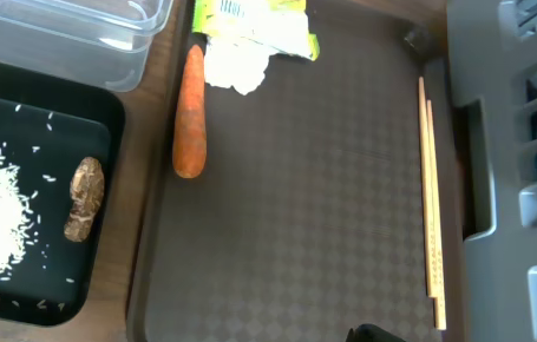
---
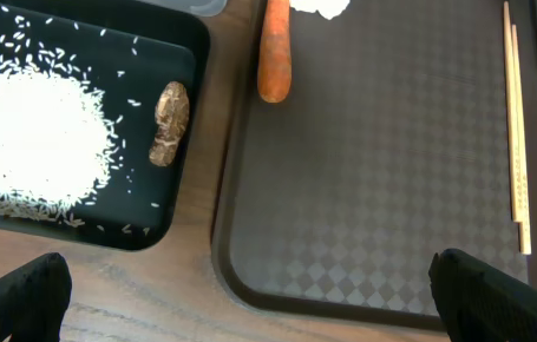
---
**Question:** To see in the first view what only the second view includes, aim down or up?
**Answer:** down

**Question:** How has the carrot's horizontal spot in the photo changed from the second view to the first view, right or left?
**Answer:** left

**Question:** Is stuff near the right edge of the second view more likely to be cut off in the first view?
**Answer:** no

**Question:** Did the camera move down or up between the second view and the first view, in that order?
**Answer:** up

